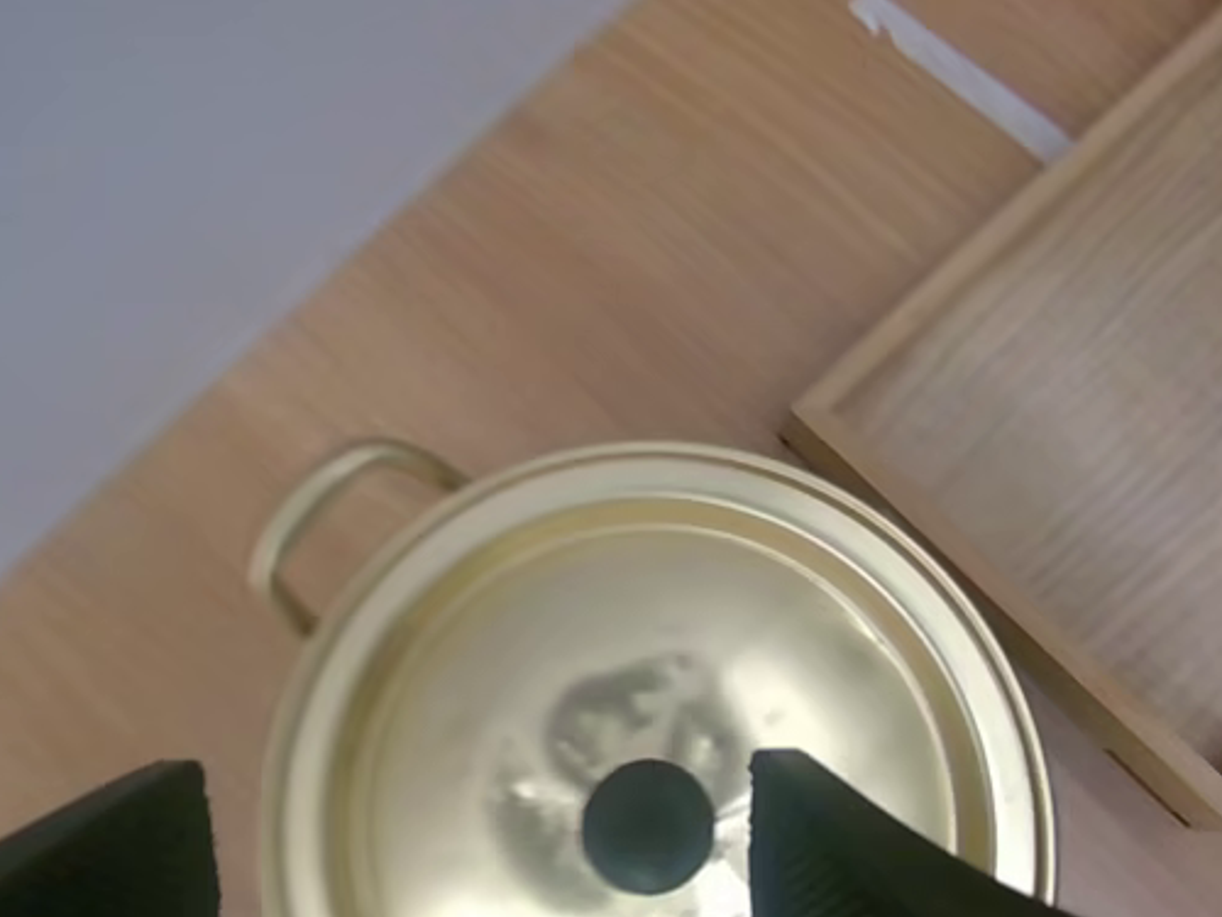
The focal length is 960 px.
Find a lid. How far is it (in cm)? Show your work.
Pixel: (529, 654)
Endpoints: (262, 803), (1052, 803)
Apparent span = 1052 − 262 = 790 px
Actual span ≈ 17.4 cm
Distance from the camera = focal length × actual span ÷ apparent span = 960 × 17.4 ÷ 790 = 21.1 cm
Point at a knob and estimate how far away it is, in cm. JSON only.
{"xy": [648, 825], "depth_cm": 18.2}
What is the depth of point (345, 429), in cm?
31.5
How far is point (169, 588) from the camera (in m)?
0.311
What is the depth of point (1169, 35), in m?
0.307
